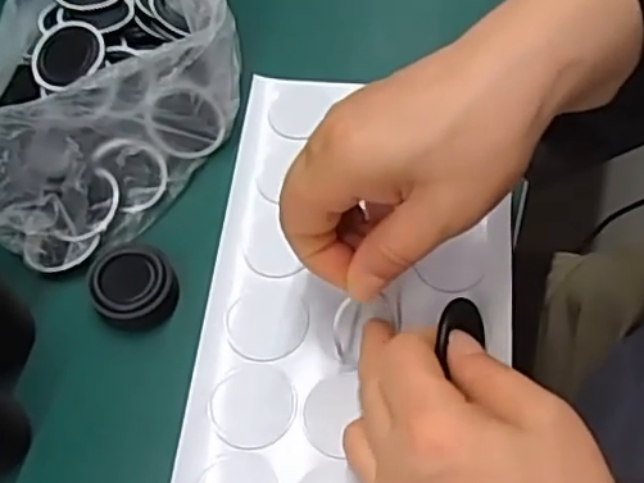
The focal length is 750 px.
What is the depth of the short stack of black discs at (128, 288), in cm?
34.8
